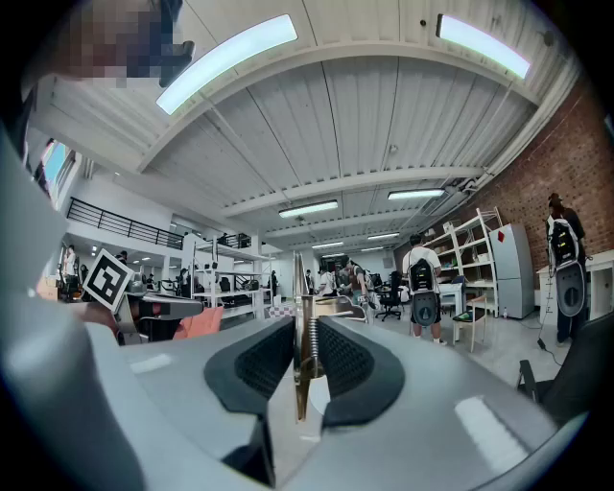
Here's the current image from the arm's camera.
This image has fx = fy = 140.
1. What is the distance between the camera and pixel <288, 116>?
~1.29 m.
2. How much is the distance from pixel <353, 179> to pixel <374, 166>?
~0.43 m.
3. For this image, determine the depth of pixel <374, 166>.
~2.12 m.
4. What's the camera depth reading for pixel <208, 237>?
~7.65 m.
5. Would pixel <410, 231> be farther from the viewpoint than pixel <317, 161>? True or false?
True.
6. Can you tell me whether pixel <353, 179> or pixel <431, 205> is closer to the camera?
Pixel <353, 179>.
